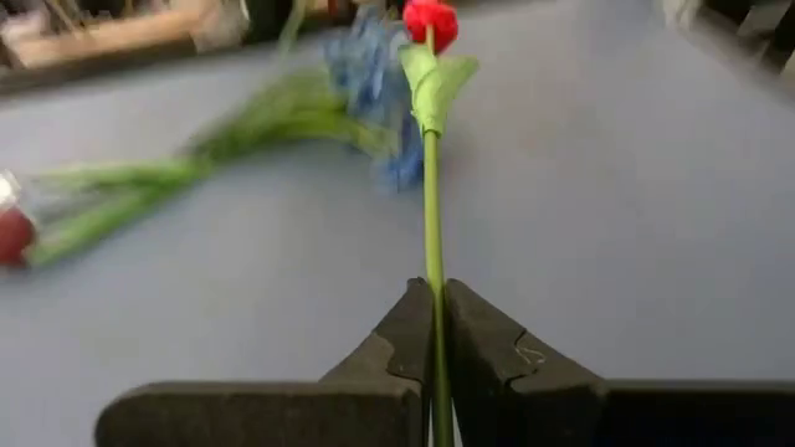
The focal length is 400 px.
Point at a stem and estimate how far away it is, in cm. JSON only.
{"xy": [440, 420], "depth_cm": 8.4}
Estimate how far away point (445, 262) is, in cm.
20.3
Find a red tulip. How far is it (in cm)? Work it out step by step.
Pixel: (18, 231)
Opposite edges: (17, 207), (17, 267)
Apparent size = 267 − 207 = 60 px
Real size ≈ 3.7 cm
Distance = focal length × real size ÷ apparent size = 400 × 3.7 ÷ 60 = 24.7 cm
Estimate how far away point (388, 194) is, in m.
0.244
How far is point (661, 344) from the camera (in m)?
0.160
